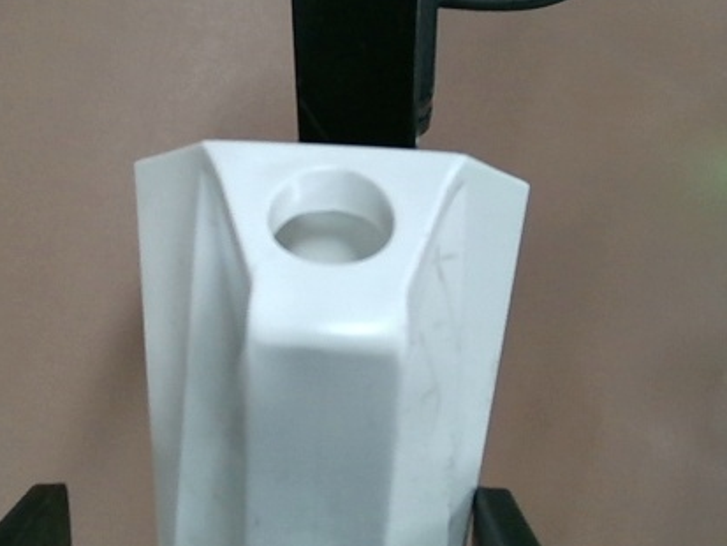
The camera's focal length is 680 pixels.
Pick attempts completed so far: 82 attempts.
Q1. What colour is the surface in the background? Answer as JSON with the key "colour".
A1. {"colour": "brown"}

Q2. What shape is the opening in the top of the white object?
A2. The opening is round.

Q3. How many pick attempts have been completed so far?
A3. 82 attempts have been completed so far.

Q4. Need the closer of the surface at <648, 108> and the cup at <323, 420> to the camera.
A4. The cup at <323, 420>.

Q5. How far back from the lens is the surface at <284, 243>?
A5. 11.4cm.

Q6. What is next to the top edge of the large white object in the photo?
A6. A black post is next to the top edge of the large white object.

